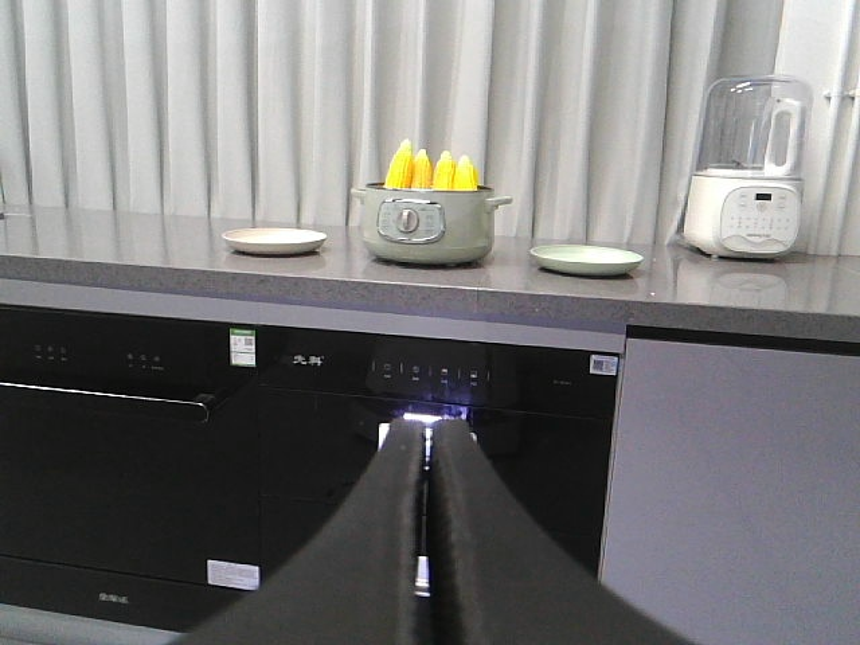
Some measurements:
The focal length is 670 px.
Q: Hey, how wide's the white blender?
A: 0.21 m
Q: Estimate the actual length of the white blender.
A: 0.35 m
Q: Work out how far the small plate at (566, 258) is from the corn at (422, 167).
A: 0.33 m
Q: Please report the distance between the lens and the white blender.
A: 1.33 m
